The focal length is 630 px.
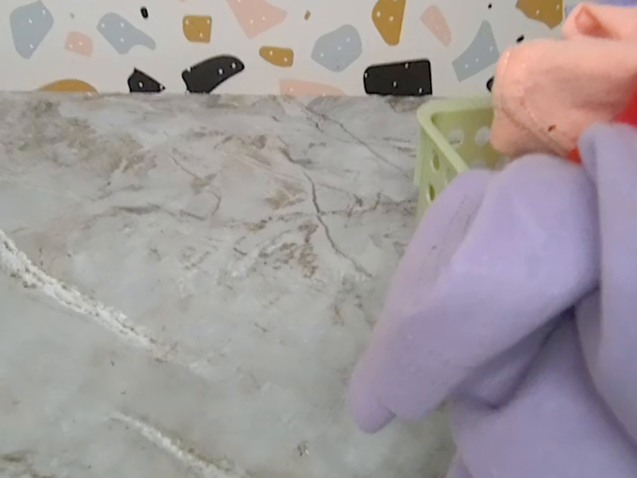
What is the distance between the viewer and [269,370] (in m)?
0.268

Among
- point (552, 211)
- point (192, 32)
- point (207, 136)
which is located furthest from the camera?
point (192, 32)

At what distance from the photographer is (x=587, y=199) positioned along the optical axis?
0.132m

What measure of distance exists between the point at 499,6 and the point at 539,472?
0.418 m

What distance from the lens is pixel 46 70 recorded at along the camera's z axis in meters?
0.476

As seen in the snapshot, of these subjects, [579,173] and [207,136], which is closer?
[579,173]

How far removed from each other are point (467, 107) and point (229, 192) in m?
0.152

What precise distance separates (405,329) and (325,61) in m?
0.376

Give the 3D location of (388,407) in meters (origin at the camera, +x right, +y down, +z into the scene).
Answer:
(0.018, 0.039, 0.156)

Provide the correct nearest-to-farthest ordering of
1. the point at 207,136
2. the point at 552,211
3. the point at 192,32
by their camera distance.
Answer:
the point at 552,211 < the point at 207,136 < the point at 192,32

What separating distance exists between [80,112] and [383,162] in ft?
0.680

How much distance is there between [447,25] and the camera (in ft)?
1.597

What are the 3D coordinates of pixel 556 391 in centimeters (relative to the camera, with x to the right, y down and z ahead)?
(5.3, 3.2, 13.8)

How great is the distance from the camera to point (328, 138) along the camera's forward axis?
429mm

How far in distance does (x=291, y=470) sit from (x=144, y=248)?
5.70 inches

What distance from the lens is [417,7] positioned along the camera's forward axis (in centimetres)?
47.7

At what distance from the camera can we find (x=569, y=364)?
0.138 m

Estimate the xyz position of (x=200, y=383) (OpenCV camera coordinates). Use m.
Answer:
(-0.048, 0.056, 0.262)

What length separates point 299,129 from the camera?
0.439 metres

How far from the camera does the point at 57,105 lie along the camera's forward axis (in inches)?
17.42

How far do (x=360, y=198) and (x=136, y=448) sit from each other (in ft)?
0.629

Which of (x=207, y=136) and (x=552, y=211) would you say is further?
(x=207, y=136)
